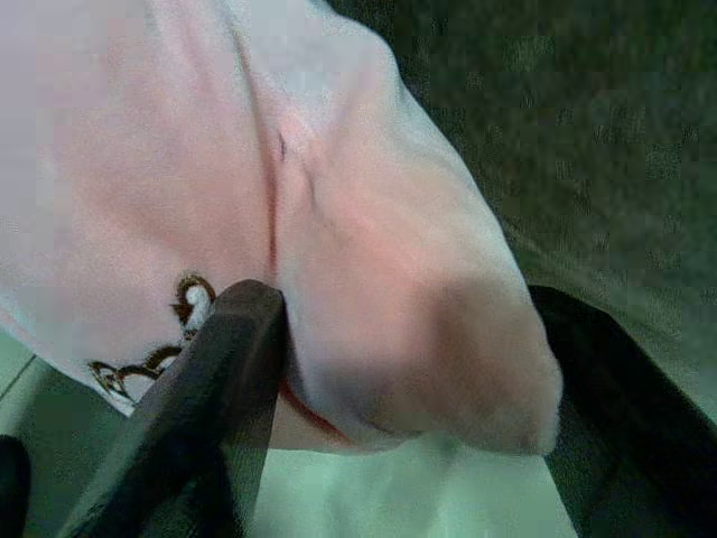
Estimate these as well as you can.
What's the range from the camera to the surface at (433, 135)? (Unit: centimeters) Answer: 9.0 cm.
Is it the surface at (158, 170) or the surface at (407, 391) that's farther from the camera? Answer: The surface at (158, 170).
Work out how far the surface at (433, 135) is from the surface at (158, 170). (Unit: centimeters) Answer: 6.0 cm.
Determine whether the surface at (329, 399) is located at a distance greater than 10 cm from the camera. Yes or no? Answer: No.
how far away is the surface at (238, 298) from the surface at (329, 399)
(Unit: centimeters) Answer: 2.5 cm.
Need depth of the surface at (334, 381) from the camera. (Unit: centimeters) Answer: 8.1 cm.
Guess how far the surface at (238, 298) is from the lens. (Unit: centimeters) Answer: 8.4 cm.
